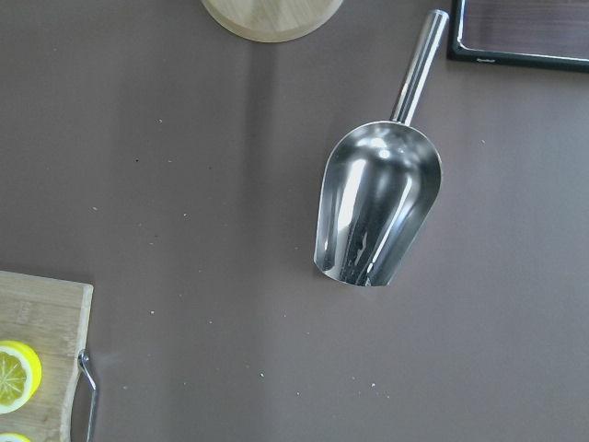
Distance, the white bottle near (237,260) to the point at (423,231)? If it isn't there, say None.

None

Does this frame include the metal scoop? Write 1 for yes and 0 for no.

1

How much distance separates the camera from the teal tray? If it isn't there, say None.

None

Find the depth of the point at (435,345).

39.3 cm

